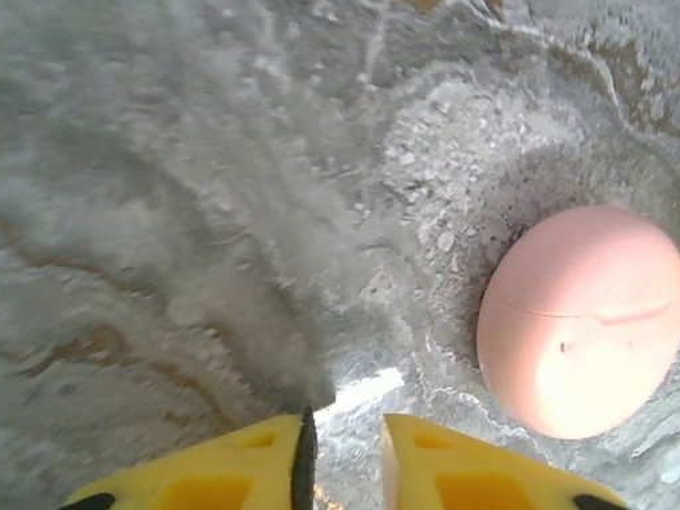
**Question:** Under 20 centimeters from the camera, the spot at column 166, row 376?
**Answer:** Yes.

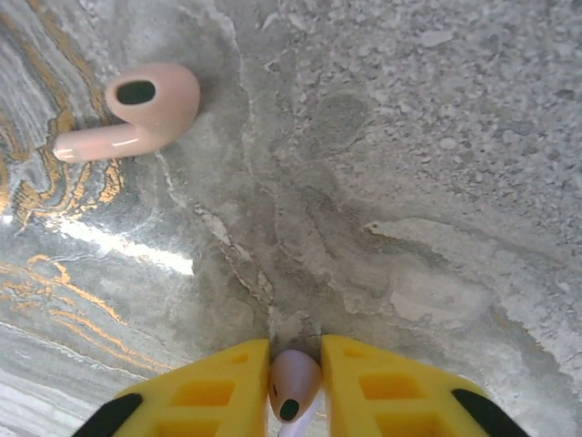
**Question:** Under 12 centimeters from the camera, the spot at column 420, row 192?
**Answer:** Yes.

